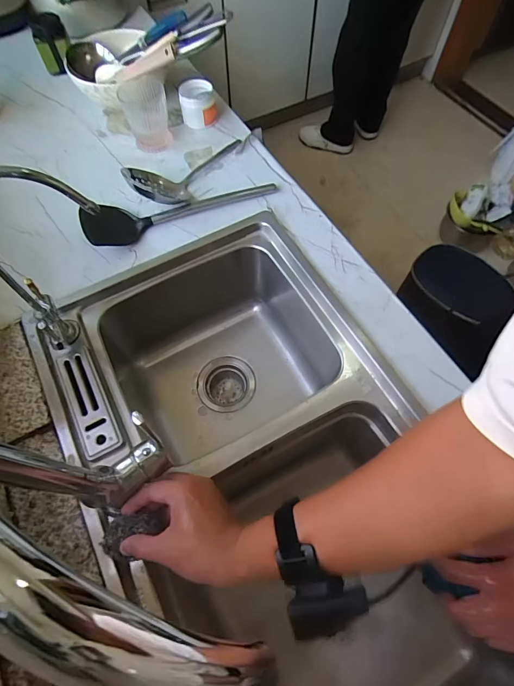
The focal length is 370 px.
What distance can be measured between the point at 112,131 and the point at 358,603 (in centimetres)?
91.9

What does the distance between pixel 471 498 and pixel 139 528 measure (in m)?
0.326

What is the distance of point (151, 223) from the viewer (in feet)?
2.117

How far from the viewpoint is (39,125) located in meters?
0.845

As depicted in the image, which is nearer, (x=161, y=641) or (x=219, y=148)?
(x=161, y=641)

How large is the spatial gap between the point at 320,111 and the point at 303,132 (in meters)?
0.174

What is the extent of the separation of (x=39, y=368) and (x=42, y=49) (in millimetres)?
849

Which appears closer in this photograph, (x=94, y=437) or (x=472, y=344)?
(x=94, y=437)

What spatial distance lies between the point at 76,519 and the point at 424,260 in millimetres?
1273

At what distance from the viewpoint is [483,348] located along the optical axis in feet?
3.603

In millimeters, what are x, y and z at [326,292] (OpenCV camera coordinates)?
(106, -77, 567)

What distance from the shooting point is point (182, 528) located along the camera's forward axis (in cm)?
35.9

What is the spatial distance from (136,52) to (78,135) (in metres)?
0.228

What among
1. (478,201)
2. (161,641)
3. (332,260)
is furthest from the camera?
(478,201)

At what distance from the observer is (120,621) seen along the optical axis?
0.374ft

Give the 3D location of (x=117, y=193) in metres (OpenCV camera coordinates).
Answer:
(-0.266, -0.285, 0.708)

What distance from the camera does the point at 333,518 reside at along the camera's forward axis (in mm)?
310

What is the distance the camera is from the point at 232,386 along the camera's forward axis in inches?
29.78

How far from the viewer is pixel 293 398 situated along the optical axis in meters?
0.697

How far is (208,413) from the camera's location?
2.235ft

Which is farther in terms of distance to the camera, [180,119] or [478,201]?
[478,201]

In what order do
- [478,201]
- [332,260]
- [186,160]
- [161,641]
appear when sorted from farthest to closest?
1. [478,201]
2. [186,160]
3. [332,260]
4. [161,641]

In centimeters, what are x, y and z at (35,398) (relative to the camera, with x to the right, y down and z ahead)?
(-30.5, 7.7, 51.1)
